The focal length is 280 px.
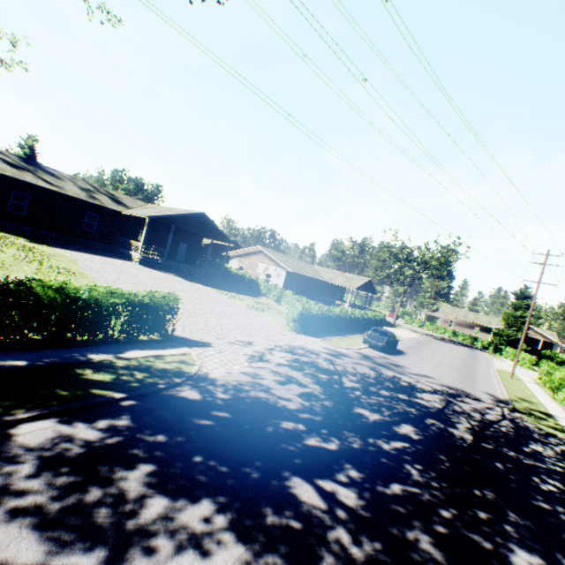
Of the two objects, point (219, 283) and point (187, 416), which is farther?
point (219, 283)

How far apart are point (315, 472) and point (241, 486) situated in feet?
5.68

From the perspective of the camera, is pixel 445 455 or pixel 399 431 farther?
pixel 399 431

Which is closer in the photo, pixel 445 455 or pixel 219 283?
pixel 445 455

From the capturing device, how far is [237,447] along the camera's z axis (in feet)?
20.2

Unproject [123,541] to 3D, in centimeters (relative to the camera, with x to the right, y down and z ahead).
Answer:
(-207, 337, 368)

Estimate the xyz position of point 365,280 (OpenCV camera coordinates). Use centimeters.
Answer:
(1295, -34, 4384)

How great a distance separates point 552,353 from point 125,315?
61785 millimetres

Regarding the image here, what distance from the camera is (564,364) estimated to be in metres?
45.7

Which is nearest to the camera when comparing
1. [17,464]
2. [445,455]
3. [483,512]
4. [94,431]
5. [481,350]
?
[17,464]

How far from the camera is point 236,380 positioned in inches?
374

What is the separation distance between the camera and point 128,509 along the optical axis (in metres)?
4.11

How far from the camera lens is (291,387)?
33.6ft

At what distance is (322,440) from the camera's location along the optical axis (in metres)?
7.29

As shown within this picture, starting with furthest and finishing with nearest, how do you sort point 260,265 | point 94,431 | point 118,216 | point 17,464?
point 260,265 → point 118,216 → point 94,431 → point 17,464

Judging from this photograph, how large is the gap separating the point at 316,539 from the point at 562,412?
21.4 meters

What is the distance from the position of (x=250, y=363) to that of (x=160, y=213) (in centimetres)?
2060

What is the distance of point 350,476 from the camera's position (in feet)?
20.2

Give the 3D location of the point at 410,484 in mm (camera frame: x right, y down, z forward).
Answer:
(2910, 4602, 6445)

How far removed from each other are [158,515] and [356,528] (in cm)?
326

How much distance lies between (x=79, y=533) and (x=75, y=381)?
13.3ft

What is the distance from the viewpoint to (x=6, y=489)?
3.95 meters

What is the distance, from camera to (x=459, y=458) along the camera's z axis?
27.0ft
